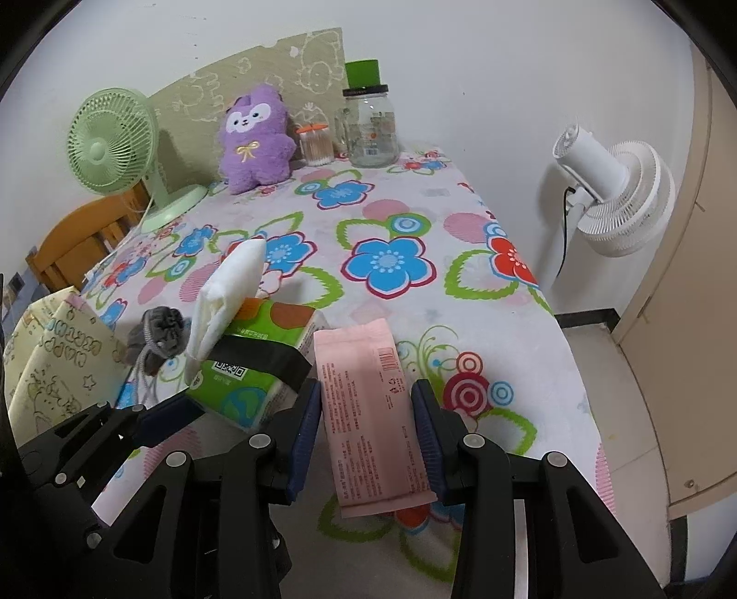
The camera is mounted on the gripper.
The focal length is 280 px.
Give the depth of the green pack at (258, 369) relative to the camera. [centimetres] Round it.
13 cm
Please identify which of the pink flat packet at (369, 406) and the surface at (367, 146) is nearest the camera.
the pink flat packet at (369, 406)
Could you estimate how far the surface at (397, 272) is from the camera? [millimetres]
237 mm
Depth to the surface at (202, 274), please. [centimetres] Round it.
28 cm
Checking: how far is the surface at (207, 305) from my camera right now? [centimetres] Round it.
13 cm
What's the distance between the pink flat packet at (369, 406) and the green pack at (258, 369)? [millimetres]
56 mm
